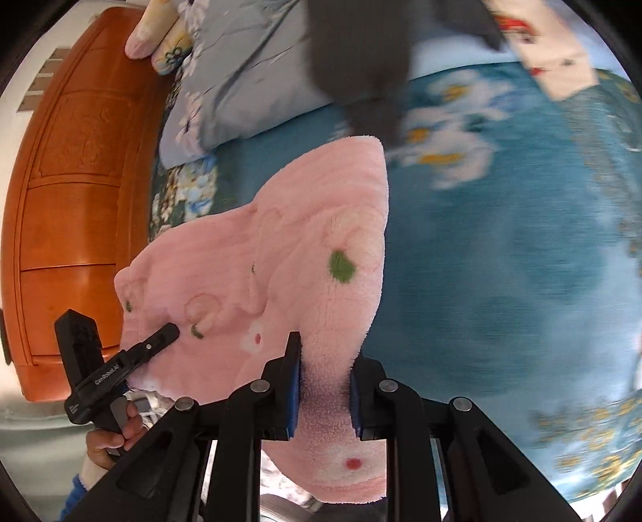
Find the real distance, not the image one, between the point at 483,339 and the bed at pixel 501,281.
(A) 167 mm (B) 286 mm (C) 98 mm (D) 57 mm

D

Compared with the bed at pixel 501,281, is the point at 444,351 farther from the camera?
(A) Yes (B) No

A

Estimate the extra distance from the camera to the point at 191,262 compared with the point at 173,431.
(A) 137 mm (B) 286 mm (C) 198 mm (D) 414 mm

A

Is it more than 350 mm from the camera to the point at 505,136?
(A) Yes (B) No

B

By how much does the camera's distance to the point at 483,339 exceed its distance to the point at 336,207?
(A) 66 mm (B) 19 mm (C) 35 mm (D) 10 mm

A

Between the point at 444,351 and the point at 505,136, how far is it?
(A) 494 mm (B) 226 mm (C) 334 mm (D) 732 mm

B

Please tell me the depth of the point at 115,305 as seen from the camera.
(A) 2005 mm (B) 3652 mm (C) 1101 mm (D) 604 mm

D

Distance, the point at 191,262 to the point at 173,431?
(A) 163 mm (B) 101 mm

A

